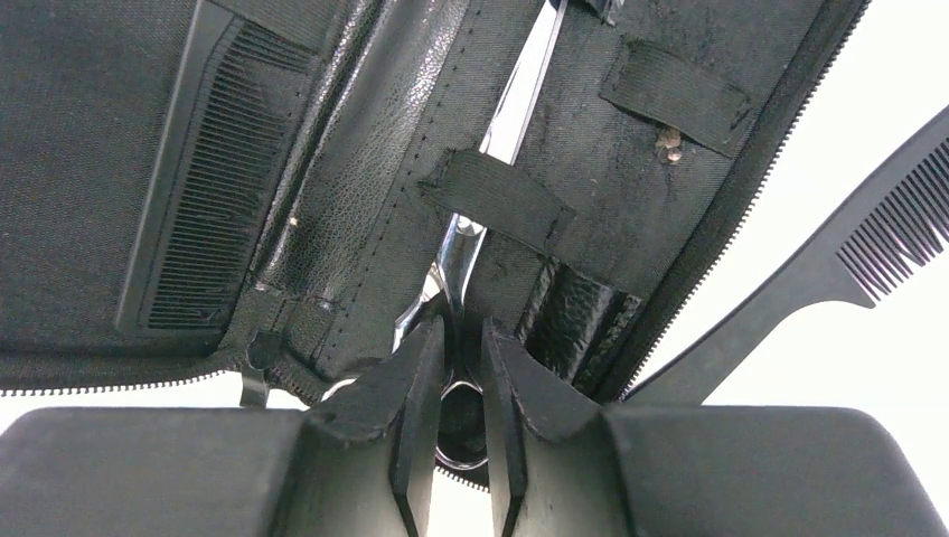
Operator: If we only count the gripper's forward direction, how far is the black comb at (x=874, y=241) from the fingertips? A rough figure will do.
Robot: 0.02 metres.
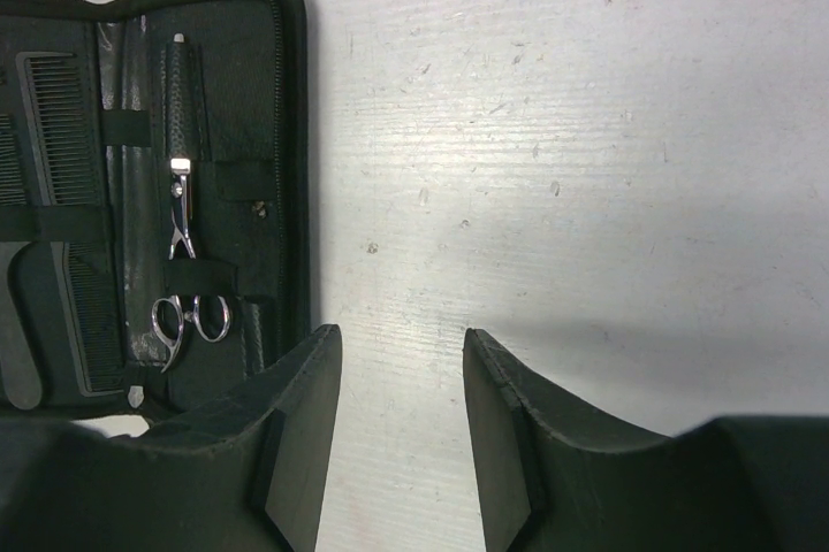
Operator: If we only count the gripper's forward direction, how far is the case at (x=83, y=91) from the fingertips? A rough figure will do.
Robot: 0.15 metres.
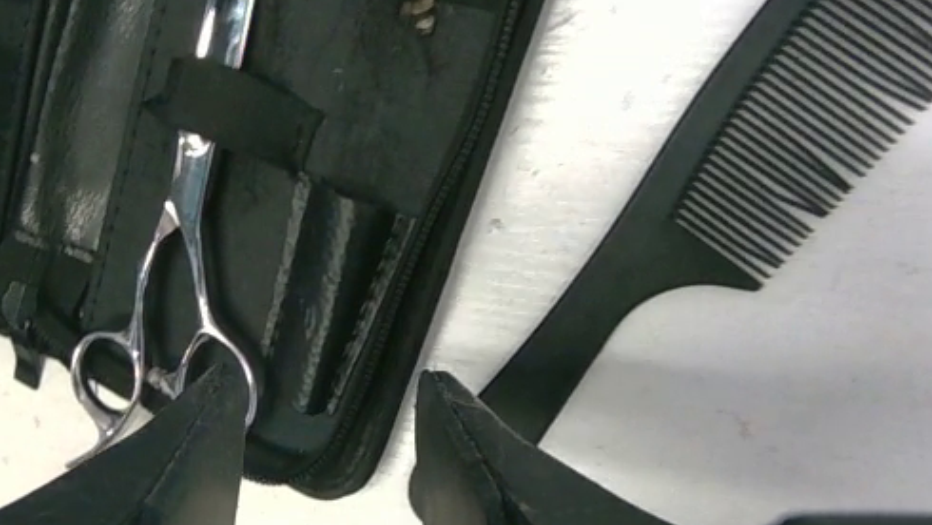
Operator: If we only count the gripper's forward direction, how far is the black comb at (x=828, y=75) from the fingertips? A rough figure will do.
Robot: 0.05 metres.
